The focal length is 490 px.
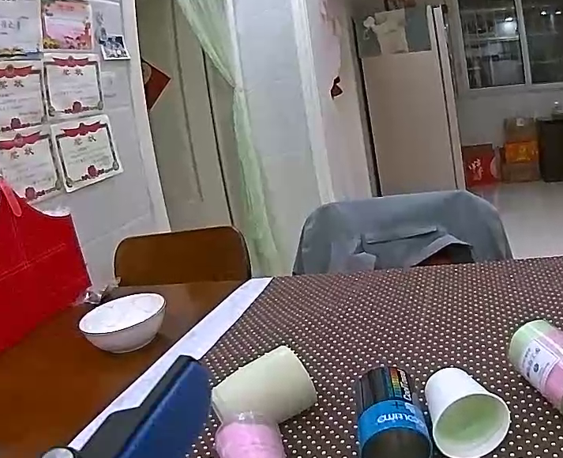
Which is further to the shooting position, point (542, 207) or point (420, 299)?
point (542, 207)

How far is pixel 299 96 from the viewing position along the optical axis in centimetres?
252.8

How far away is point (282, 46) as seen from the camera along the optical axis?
97.96 inches

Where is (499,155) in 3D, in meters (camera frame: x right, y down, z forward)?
(2.201, -0.761, 4.590)

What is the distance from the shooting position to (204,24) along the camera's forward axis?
85.65 inches

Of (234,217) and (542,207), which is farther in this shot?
(542,207)

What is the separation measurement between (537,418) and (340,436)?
20.5cm

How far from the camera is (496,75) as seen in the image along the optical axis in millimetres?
4571

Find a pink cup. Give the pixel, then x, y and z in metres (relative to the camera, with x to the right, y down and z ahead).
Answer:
(252, 455), at (-0.035, 0.199, 0.404)

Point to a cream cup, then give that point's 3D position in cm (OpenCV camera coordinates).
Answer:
(265,385), at (-2.2, 16.5, 50.5)

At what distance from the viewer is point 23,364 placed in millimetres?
818

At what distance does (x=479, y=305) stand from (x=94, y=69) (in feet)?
4.633

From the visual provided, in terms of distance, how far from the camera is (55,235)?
3.529 ft

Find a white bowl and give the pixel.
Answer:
[123, 322]

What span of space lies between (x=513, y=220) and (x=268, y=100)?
2.068 metres

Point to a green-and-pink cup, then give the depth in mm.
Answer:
(555, 372), 400 mm

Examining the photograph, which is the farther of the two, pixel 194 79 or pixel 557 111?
pixel 557 111

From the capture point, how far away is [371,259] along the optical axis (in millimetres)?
1108

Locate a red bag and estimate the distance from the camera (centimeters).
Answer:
(5, 269), 92.3 centimeters

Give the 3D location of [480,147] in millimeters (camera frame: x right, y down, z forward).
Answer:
(2002, -840, 4627)

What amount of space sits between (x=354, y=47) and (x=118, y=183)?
286.0cm

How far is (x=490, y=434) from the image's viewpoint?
0.396m

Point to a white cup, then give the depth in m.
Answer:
(467,423), 0.401 m
